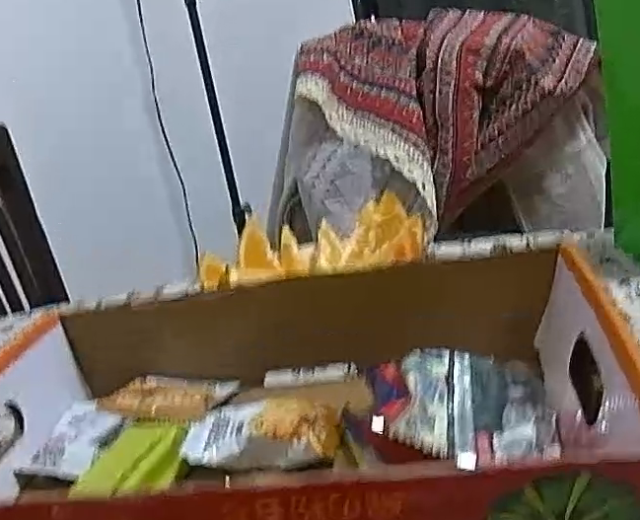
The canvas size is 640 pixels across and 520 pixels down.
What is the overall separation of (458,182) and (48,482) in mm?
865

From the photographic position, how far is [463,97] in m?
1.099

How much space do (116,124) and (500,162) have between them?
1.004 meters

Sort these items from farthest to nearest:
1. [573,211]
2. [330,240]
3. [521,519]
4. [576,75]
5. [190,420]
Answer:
[573,211]
[576,75]
[330,240]
[190,420]
[521,519]

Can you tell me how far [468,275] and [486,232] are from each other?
2.795 ft

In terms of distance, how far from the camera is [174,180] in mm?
2058

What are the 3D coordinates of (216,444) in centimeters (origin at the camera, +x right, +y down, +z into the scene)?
(-5.2, 9.2, 35.8)

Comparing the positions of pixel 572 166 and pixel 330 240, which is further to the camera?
pixel 572 166

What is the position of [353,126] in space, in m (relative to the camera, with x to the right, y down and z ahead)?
(0.054, -0.220, 1.192)

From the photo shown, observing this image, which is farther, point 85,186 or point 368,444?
point 85,186

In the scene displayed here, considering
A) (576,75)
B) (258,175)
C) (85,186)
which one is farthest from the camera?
(258,175)

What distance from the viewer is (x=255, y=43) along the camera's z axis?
1.793m

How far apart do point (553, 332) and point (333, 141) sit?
84.6cm

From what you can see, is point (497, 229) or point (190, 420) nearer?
point (190, 420)

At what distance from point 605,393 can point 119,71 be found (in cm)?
174.9

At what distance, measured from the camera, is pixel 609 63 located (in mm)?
561

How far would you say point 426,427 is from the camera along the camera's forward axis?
26.1 centimetres

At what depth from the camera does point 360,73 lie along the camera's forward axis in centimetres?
122.4

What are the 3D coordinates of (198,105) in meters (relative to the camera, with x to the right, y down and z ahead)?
(-0.292, -0.393, 1.783)

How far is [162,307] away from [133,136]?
1490 mm

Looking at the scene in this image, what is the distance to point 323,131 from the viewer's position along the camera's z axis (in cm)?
121.4

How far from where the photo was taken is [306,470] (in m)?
0.347

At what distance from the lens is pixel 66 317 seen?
463mm
